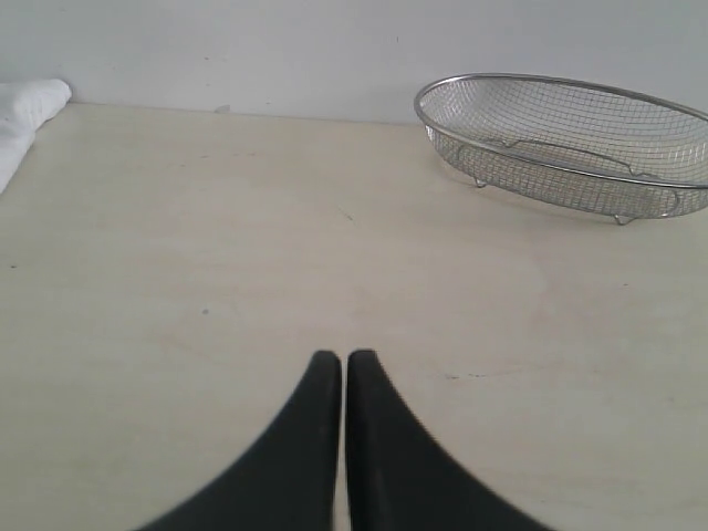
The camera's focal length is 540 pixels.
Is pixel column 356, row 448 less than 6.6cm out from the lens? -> no
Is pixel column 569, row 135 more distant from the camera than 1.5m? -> no
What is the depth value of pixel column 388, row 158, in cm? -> 59.4
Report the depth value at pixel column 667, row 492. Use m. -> 0.285
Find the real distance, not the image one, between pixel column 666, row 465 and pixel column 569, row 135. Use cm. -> 40.9
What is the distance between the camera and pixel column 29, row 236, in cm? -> 46.1
